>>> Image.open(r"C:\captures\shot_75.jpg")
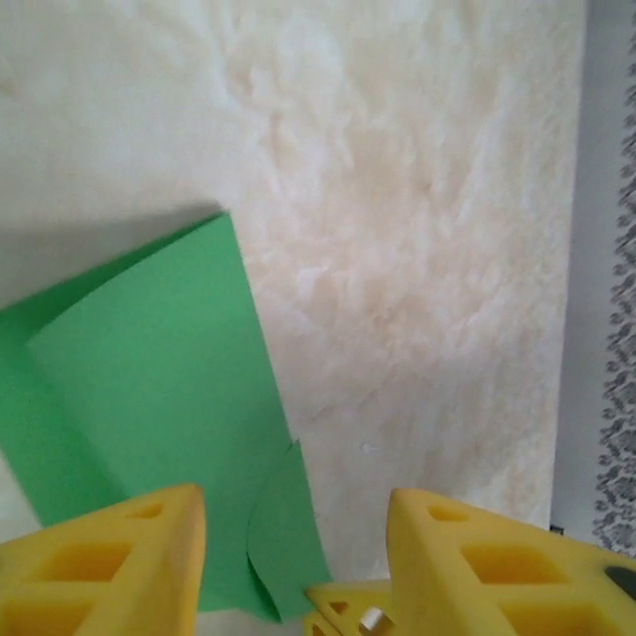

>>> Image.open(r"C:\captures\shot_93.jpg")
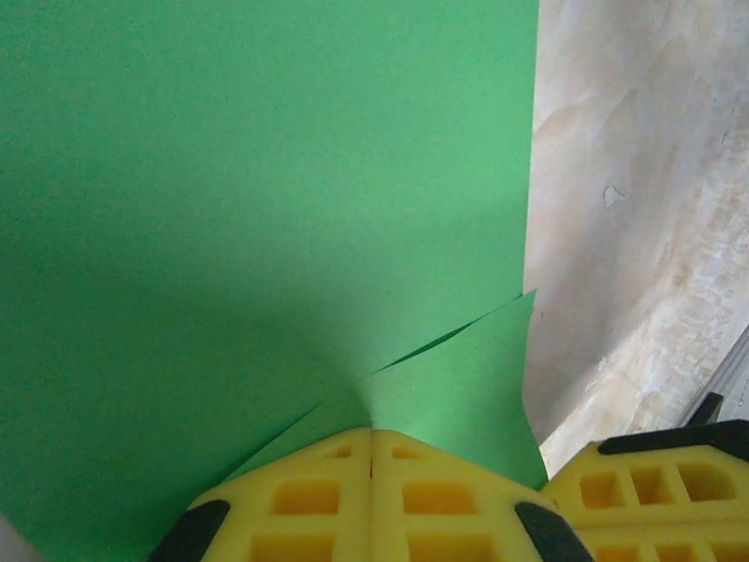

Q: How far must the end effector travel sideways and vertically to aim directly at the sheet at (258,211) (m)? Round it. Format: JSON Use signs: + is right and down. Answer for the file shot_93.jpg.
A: {"right_m": -0.02, "down_m": -0.05}
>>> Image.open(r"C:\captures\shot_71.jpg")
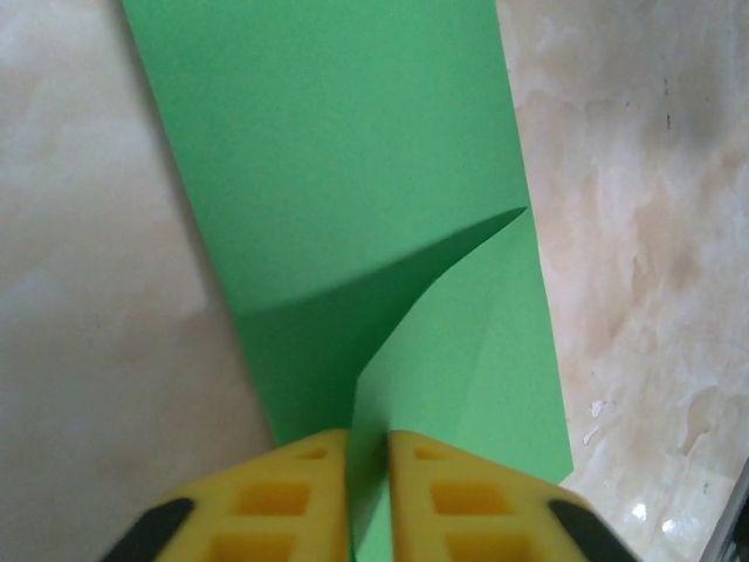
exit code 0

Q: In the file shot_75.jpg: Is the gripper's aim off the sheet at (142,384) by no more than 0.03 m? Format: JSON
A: {"answer": false}
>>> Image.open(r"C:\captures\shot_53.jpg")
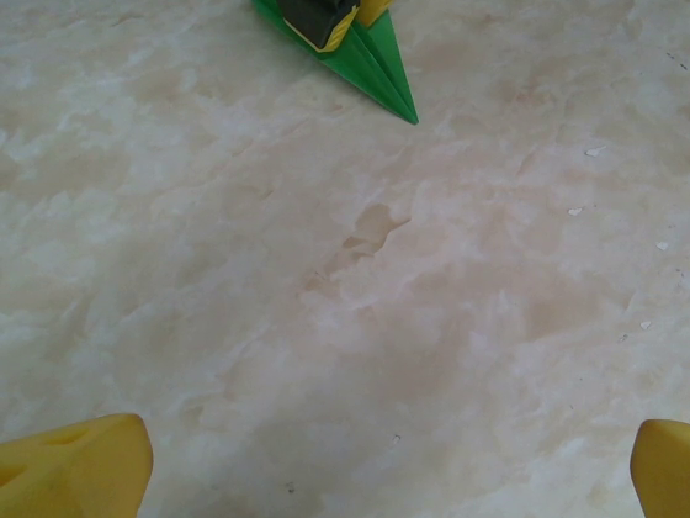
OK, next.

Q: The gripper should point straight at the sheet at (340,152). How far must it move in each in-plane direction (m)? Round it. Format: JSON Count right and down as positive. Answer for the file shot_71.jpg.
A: {"right_m": -0.01, "down_m": -0.05}
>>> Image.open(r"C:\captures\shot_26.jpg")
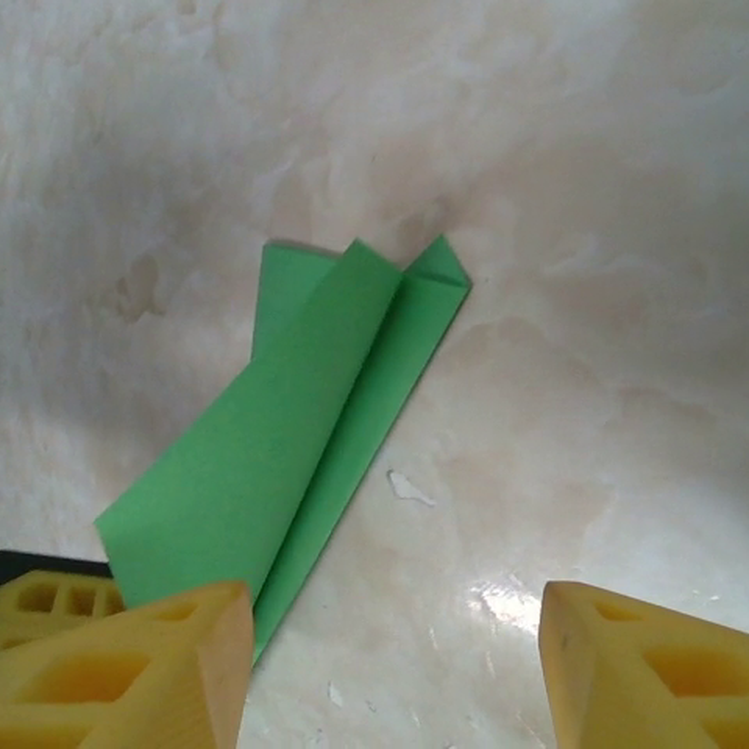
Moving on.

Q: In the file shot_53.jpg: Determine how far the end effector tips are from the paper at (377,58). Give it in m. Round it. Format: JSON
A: {"answer_m": 0.30}
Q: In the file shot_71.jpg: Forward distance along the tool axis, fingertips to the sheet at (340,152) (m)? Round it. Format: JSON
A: {"answer_m": 0.04}
